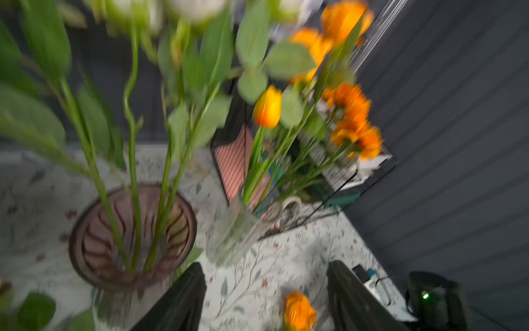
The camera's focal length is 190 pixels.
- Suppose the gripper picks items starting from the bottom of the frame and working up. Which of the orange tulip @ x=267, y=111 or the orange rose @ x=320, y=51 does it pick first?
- the orange tulip
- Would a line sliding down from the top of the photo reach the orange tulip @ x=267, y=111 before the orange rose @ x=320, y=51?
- no
